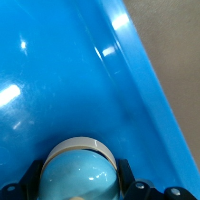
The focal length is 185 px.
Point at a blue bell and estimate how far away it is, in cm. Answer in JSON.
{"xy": [79, 178], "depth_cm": 11.9}
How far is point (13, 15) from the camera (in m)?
0.14
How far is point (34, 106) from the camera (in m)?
0.15
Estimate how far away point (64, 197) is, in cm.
11.8
